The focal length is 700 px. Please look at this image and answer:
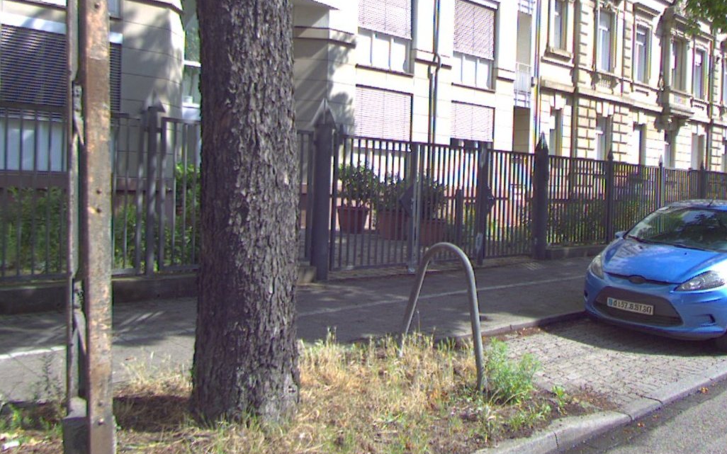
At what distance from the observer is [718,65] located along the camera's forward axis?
3307 centimetres

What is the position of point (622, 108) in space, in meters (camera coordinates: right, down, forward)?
(10.01, -4.41, 26.79)

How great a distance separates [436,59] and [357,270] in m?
10.6

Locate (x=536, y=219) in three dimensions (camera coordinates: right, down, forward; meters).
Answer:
(3.26, -0.13, 13.18)

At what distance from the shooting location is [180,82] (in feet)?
53.7

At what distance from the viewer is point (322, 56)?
667 inches

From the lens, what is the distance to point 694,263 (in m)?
7.07

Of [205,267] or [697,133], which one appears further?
[697,133]

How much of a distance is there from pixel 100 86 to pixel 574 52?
2353cm

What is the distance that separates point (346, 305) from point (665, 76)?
26209 mm

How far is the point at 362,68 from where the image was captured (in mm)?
17752

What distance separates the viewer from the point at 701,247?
7.45 m

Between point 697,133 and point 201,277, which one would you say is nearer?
point 201,277

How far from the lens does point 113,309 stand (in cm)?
718

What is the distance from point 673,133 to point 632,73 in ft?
16.7

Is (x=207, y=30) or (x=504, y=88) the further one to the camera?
(x=504, y=88)

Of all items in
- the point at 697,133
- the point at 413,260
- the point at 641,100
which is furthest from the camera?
the point at 697,133

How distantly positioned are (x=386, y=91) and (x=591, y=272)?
11523mm

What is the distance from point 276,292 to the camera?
8.48 m

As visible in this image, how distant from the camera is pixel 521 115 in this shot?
2325cm

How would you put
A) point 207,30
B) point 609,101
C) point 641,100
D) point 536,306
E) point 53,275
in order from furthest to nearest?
point 641,100, point 609,101, point 53,275, point 536,306, point 207,30

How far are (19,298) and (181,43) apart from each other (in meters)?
10.6

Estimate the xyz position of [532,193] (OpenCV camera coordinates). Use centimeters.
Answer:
(316, -60, 1305)
